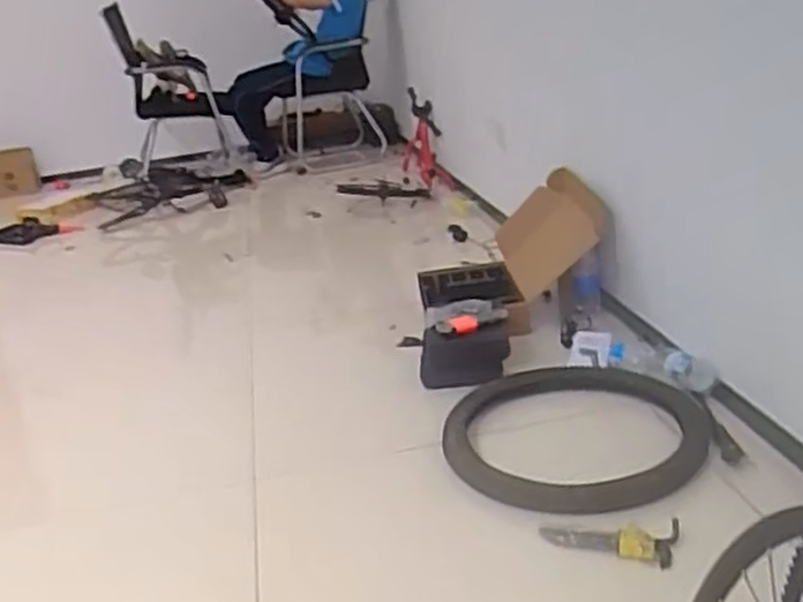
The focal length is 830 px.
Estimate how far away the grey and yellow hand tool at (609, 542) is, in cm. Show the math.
Edge pixels: (540, 534), (679, 526)
Physical span across the line of sight ≈ 21.9 cm
Apparent span = √((679 − 540)² + (534 − 526)²) = 139 px
Distance = focal length × physical span / apparent span = 830 × 21.9 / 139 = 130.8 cm
